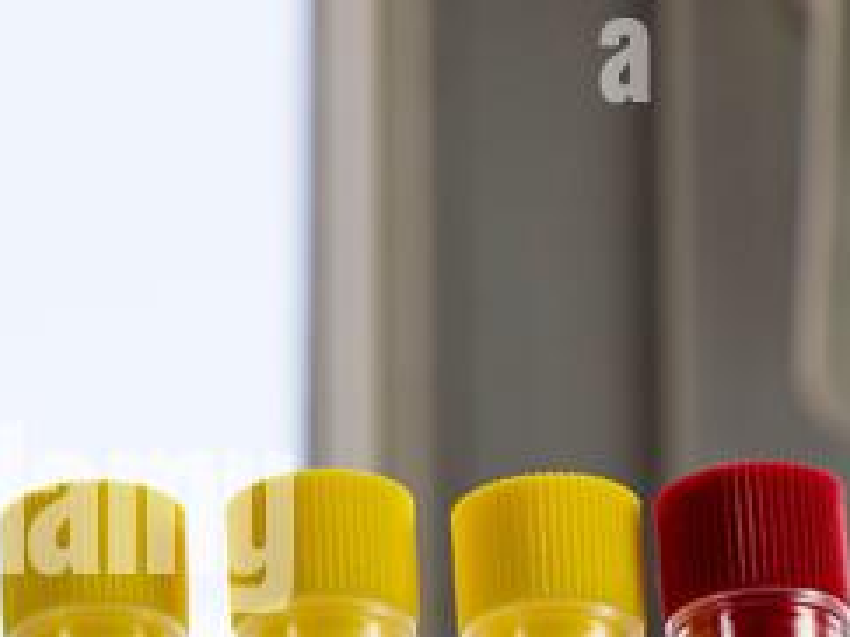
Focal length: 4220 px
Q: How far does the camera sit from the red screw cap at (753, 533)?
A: 0.337 m
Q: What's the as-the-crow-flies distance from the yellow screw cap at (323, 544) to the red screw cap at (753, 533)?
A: 0.034 m
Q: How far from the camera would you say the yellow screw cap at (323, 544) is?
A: 0.337 m
